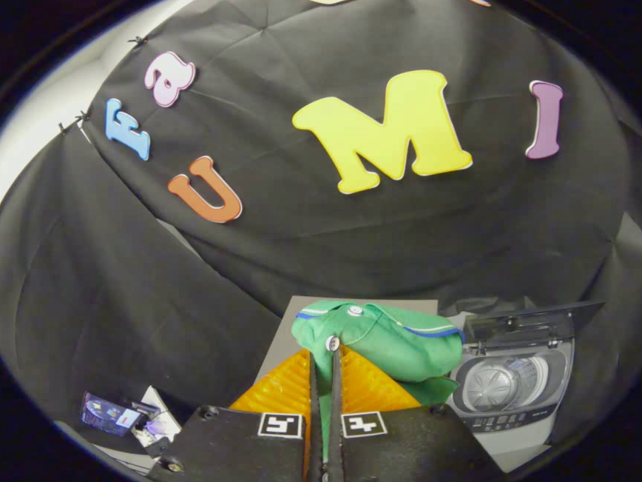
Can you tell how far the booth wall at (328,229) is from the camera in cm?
77
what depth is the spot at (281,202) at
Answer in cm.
70
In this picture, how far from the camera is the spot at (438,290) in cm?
103
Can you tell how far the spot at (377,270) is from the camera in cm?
95
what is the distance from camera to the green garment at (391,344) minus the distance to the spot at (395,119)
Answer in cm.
-28
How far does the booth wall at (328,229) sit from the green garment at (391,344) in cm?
66
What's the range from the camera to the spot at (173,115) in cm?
46
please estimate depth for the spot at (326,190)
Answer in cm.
63
